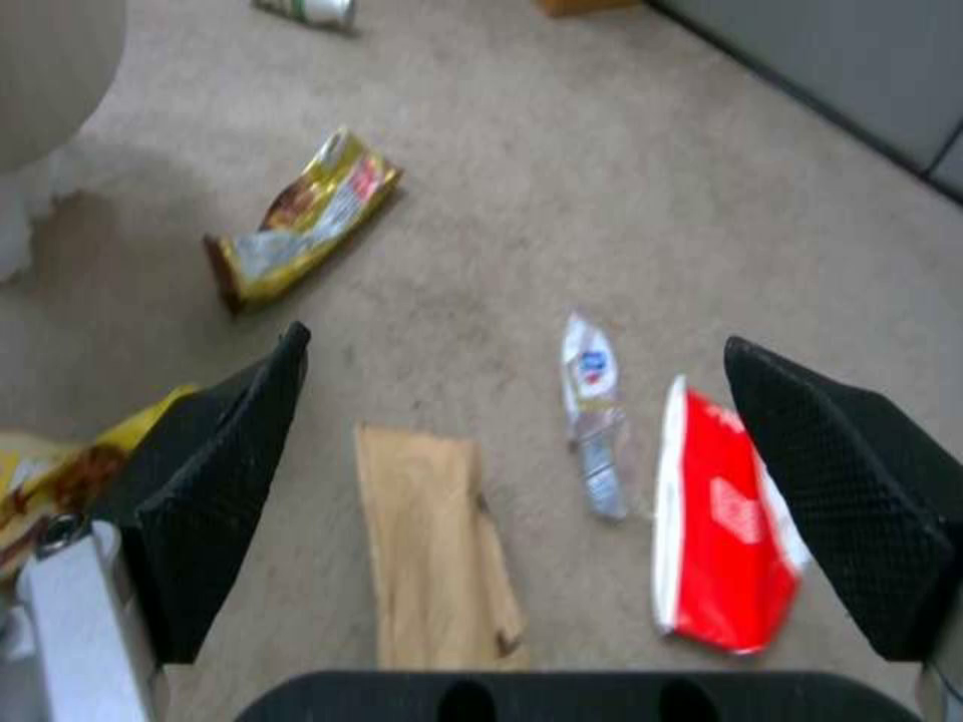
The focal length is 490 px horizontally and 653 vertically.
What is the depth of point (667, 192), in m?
0.50
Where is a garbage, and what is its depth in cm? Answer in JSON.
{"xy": [346, 182], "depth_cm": 39.4}
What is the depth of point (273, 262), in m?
0.34
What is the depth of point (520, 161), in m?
0.47
